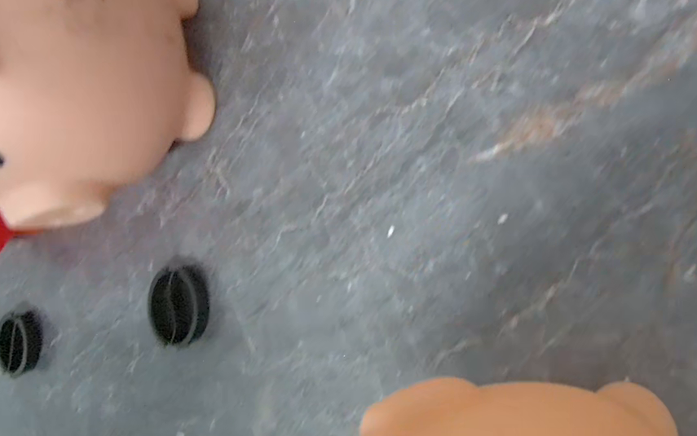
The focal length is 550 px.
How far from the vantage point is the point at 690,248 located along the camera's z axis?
0.449ft

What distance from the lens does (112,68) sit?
0.757 feet

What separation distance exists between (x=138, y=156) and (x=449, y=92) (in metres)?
0.13

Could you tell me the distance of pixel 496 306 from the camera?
17.9 cm

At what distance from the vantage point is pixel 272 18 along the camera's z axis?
25.2 cm

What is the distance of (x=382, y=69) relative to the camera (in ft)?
0.70

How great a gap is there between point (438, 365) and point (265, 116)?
126mm

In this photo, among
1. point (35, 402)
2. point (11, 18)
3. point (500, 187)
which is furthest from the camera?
point (35, 402)

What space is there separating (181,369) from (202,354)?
0.02m

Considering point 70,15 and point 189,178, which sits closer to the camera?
point 70,15

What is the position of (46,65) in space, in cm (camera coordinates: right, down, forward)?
(-9.5, -4.8, 21.8)

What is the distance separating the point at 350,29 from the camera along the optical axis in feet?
0.73

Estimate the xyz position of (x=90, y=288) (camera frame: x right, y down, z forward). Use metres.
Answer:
(-0.128, 0.035, 0.341)

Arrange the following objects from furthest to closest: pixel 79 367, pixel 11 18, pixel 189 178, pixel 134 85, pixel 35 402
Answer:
pixel 35 402 > pixel 79 367 > pixel 189 178 > pixel 134 85 > pixel 11 18

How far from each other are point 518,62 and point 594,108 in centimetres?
3.1

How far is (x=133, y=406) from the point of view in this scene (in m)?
0.32

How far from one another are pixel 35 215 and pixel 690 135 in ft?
0.77

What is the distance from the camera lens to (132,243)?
1.041 ft

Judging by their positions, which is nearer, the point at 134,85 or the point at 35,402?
the point at 134,85

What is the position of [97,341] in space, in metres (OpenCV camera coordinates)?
(-0.123, 0.060, 0.336)

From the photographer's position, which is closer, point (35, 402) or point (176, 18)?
point (176, 18)

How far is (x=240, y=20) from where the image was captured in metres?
0.27

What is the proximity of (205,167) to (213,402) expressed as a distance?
99mm
